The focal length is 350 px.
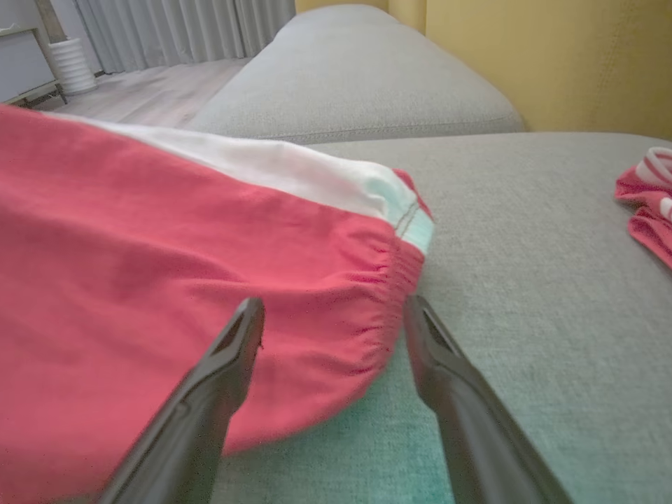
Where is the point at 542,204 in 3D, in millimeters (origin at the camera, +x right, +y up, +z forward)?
(135, 31, 228)

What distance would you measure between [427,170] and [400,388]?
0.194 meters

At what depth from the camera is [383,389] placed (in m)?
0.133

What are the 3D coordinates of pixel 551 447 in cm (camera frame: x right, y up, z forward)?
(7.5, -6.8, 11.4)

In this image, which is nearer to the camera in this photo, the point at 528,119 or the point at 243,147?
the point at 243,147

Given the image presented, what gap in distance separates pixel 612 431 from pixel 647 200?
15.2 centimetres

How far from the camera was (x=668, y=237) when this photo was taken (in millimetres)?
179

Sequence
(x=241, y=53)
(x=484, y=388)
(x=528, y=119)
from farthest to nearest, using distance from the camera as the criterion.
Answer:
(x=241, y=53) > (x=528, y=119) > (x=484, y=388)

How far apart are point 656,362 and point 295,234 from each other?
157 mm

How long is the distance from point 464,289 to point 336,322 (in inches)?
2.99

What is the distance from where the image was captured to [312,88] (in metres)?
0.596

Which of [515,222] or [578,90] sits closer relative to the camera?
[515,222]

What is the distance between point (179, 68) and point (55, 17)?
3.055ft

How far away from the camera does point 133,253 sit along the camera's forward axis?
0.442ft

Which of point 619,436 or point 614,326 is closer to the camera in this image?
point 619,436

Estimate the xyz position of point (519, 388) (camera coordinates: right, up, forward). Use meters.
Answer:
(0.071, -0.053, 0.130)

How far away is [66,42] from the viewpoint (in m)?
2.565

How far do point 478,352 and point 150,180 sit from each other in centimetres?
15.7

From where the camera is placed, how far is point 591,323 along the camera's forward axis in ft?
0.498

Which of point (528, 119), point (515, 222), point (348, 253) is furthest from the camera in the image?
point (528, 119)

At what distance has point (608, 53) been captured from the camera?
0.419 m

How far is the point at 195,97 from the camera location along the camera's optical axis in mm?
2232

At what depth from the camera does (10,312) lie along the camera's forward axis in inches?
4.79
